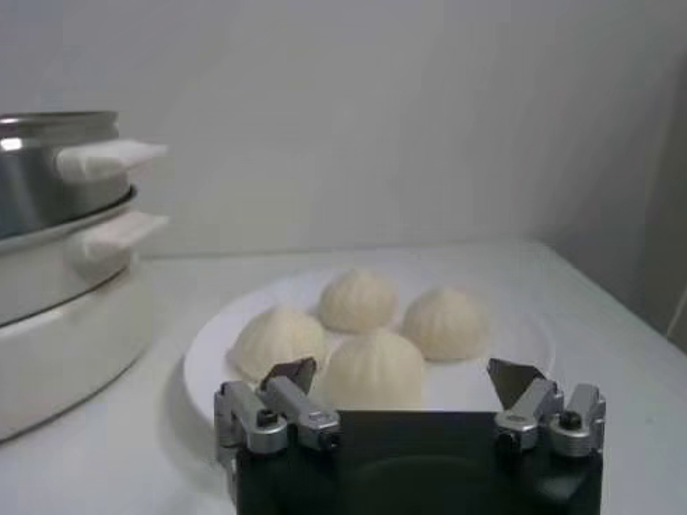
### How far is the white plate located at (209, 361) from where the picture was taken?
403 mm.

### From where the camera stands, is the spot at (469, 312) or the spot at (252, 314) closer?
The spot at (469, 312).

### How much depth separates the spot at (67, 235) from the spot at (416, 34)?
253 mm.

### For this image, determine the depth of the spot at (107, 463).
331 mm.

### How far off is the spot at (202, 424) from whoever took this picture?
360 mm.

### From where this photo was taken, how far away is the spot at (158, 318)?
528 mm.

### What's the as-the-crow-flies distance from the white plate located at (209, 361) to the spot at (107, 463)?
103 mm.

